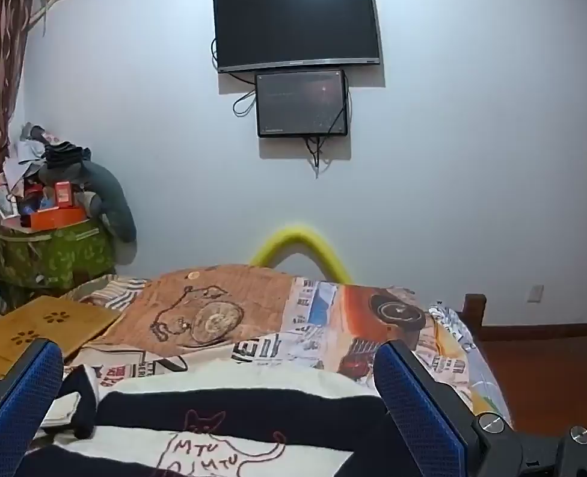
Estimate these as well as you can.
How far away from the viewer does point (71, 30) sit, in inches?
Looks like 65.7 in.
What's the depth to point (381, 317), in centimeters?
That's 85.0 cm.
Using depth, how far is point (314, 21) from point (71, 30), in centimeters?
Close to 143.8 cm.
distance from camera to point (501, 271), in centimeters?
Looks like 163.9 cm.
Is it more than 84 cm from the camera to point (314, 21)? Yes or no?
yes
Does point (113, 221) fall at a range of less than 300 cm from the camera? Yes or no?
yes
